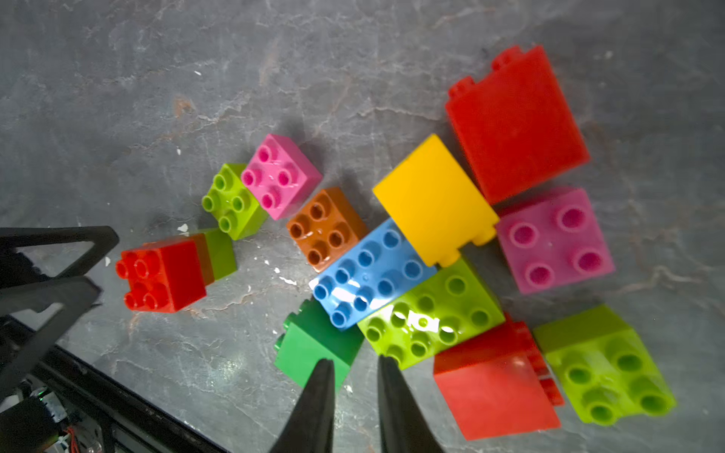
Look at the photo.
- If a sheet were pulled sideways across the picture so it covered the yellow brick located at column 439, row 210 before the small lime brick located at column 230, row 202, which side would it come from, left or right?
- Right
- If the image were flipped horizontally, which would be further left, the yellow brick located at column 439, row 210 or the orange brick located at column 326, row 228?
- The yellow brick
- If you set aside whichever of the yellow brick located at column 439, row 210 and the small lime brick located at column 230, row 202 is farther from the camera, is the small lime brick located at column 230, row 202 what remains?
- No
